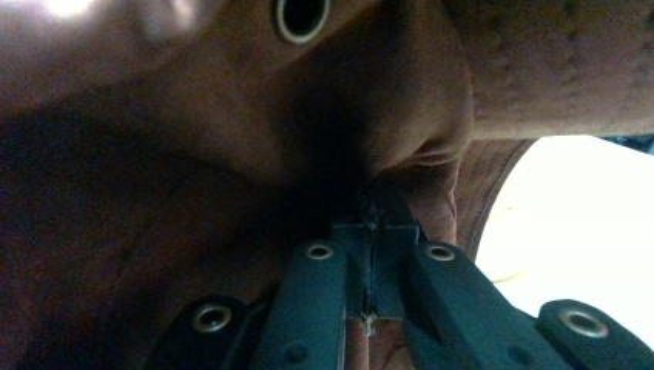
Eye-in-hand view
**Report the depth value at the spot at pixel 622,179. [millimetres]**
~444 millimeters

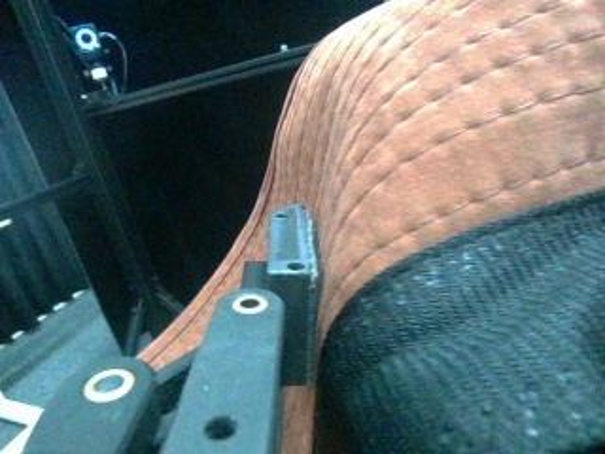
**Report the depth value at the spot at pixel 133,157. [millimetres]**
~1453 millimeters

